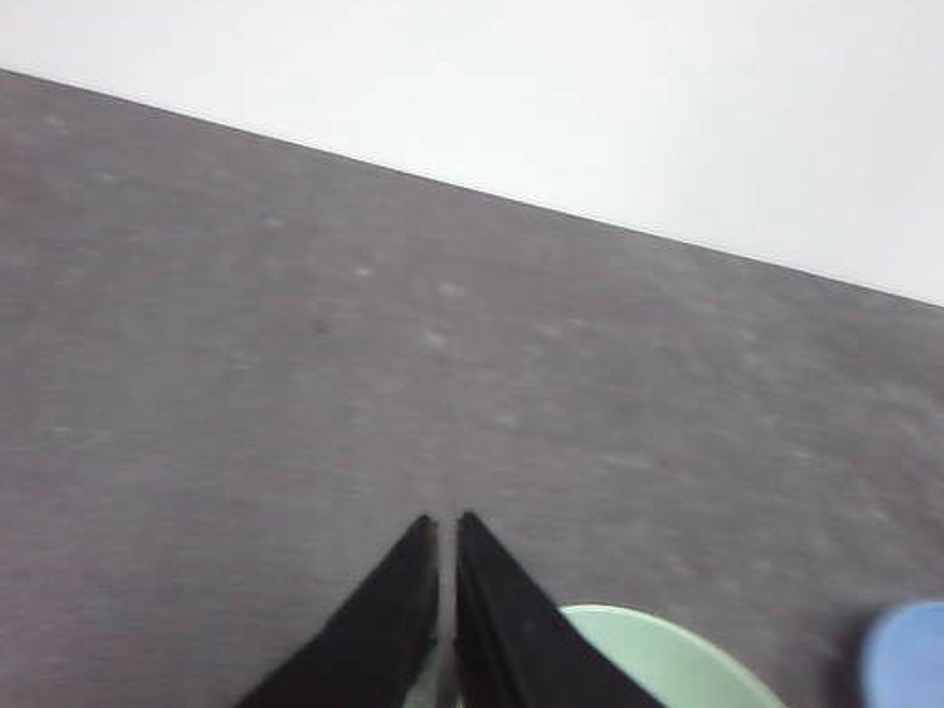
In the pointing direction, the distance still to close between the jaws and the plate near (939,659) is 23.8 centimetres.
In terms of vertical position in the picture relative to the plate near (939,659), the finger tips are further up.
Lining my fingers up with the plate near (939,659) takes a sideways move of 25.1 centimetres to the right.
